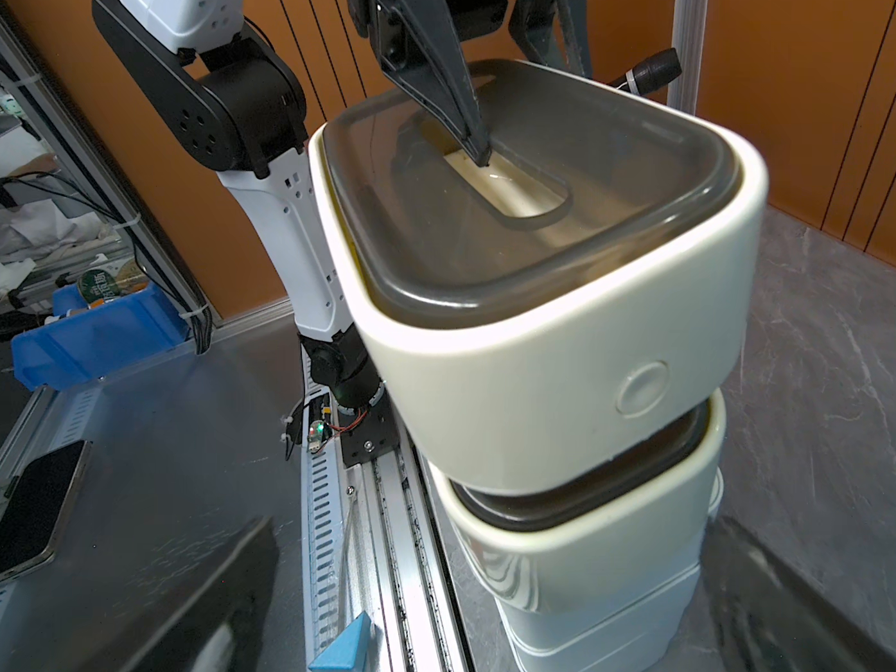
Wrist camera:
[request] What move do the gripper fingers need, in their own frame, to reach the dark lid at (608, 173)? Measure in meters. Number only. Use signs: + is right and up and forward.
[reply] [+0.033, +0.061, +0.063]
